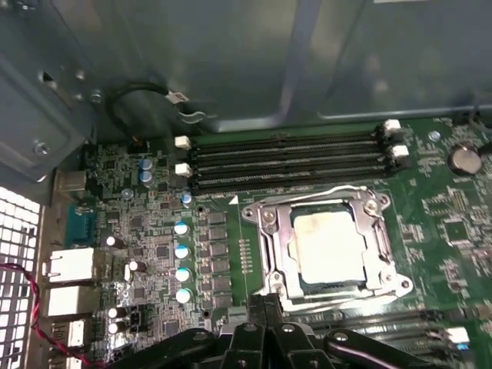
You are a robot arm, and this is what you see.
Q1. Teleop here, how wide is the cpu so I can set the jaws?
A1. 4.9 cm.

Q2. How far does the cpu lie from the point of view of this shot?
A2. 19.4 cm.

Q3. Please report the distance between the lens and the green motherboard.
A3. 20.8 cm.

